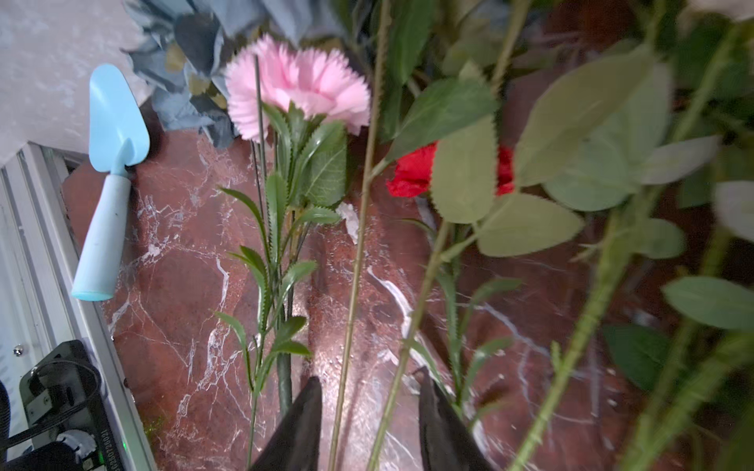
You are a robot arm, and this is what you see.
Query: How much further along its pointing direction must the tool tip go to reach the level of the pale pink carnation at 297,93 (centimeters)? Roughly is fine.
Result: 7 centimeters in the pointing direction.
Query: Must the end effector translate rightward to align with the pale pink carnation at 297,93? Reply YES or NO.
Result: NO
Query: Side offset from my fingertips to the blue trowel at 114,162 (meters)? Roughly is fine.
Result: From here, 0.24 meters to the left.
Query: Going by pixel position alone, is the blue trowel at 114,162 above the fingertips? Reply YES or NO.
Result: YES.
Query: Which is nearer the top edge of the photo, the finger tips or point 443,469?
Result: The finger tips are nearer the top of the photo than point 443,469.
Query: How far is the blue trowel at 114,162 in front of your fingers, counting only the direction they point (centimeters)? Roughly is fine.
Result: Looks like 18 centimeters.
